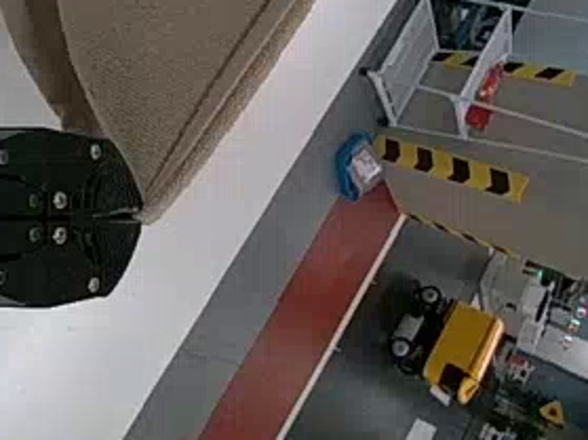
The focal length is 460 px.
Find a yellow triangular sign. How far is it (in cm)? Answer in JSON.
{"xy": [551, 411], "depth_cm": 334.6}
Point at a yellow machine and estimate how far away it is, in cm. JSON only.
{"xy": [464, 348], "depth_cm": 370.2}
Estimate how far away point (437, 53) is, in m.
2.565
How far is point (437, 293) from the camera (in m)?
4.047
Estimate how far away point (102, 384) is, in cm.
48.3
